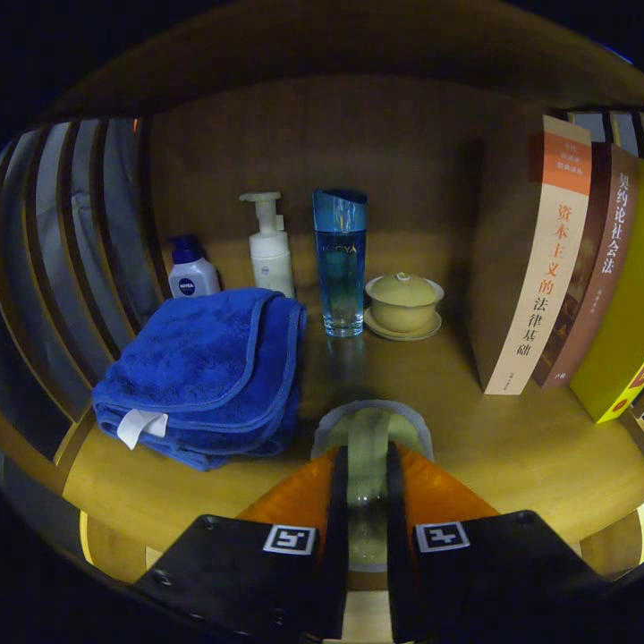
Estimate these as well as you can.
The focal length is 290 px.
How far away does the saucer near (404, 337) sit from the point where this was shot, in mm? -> 332
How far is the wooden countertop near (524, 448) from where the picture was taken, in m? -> 0.205
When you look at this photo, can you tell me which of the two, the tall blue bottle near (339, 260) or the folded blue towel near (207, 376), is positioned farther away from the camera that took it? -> tall blue bottle
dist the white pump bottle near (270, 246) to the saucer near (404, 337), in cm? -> 19.6
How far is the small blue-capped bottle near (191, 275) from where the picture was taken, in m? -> 0.315
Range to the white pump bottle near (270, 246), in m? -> 0.311
